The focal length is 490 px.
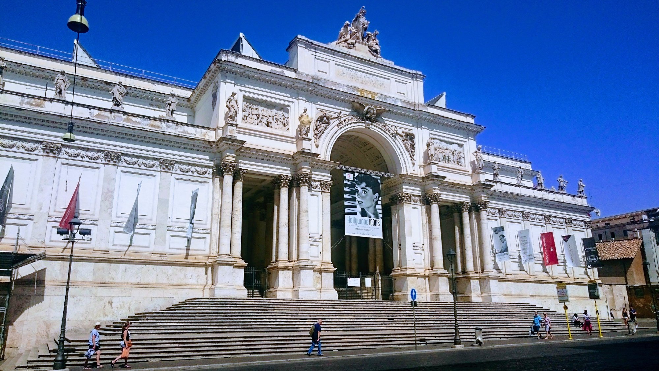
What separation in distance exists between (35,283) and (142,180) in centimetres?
710

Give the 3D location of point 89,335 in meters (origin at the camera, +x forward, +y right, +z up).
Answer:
(20.14, -9.89, -6.17)

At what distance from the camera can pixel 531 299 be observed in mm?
38594

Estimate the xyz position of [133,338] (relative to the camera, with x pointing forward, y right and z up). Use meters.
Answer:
(18.94, -7.61, -5.92)

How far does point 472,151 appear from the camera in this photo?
38.4m

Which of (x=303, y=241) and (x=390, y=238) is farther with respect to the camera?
(x=390, y=238)

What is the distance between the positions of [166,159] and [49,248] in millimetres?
7306

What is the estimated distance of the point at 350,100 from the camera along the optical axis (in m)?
33.2

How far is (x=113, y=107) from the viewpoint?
27.9m

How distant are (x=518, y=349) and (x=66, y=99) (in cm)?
2552

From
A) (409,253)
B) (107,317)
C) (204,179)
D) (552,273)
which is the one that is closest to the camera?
(107,317)

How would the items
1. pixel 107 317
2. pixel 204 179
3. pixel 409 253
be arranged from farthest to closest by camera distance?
pixel 409 253
pixel 204 179
pixel 107 317

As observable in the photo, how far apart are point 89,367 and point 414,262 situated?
21.7 m

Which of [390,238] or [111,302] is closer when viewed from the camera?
[111,302]

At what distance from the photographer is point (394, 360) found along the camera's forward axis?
57.8ft

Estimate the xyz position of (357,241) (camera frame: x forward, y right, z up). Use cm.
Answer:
(3978, 227, -454)

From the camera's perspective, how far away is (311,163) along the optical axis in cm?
3023

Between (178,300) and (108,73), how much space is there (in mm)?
18513

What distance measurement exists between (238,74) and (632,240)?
1720 inches

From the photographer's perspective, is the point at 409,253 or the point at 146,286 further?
the point at 409,253

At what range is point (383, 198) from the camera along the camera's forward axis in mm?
36219

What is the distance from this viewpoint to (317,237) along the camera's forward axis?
29484mm

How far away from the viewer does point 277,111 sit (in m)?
30.8
